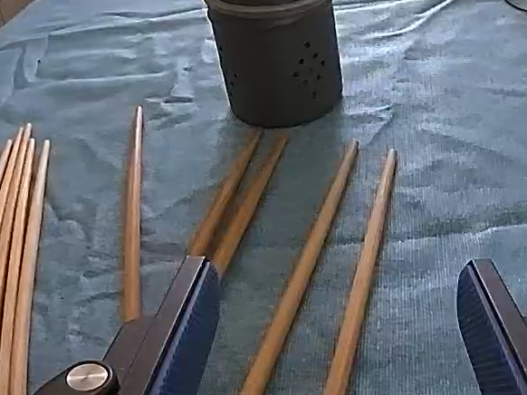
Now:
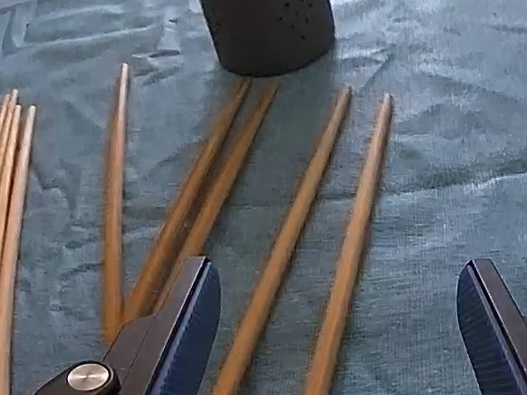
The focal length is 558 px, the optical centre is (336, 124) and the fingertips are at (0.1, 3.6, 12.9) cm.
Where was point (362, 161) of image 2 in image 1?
[369, 209]
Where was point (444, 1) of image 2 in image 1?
[444, 64]
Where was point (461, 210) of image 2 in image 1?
[460, 257]
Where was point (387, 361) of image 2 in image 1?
[393, 388]
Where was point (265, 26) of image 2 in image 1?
[280, 81]
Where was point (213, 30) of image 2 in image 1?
[228, 81]
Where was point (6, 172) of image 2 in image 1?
[21, 201]
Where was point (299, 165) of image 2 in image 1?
[309, 211]
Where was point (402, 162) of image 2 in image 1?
[406, 212]
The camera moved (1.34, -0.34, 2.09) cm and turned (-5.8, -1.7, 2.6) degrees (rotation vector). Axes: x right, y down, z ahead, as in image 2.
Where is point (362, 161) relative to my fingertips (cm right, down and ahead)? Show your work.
Match in image 1: (369, 209)
Lens distortion: small
With the camera's turn undone = (369, 209) rotated by (5.8, 1.7, -2.6) degrees = (388, 150)
Disparity in x = 388 - 362 = 26 px
Pixels from centre = 388 - 336 = 52 px
Depth = (focal length * move right - pixels from centre * move ahead) / disparity = (558 * 1.34 - 52 * 2.09) / 26 = (747.72 - 108.68) / 26 = 639.04 / 26 = 24.6 cm
Right of the camera = (x - centre x) * depth / focal length = (362 - 336) * 24.6 / 558 = 1.1 cm
Down from the camera = (y - centre y) * depth / focal length = (161 - 124) * 24.6 / 558 = 1.6 cm
From the fingertips = (right, down, depth) - fingertips = (1.1, 1.6, 24.6) - (0.1, 3.6, 12.9) = (1.0, -2.0, 11.7) cm
Between the fingers? no
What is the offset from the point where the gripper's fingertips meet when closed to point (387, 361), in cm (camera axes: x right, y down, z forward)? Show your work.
Match in image 1: (393, 388)
Lens distortion: too large to triangulate
Depth by eye ≈ 17.6 cm
Right of the camera ≈ 1.7 cm
Down from the camera ≈ 8.0 cm
From the fingertips = (right, down, depth) - fingertips = (1.7, 8.0, 17.6) - (0.1, 3.6, 12.9) = (1.6, 4.4, 4.7) cm
Between the fingers? no
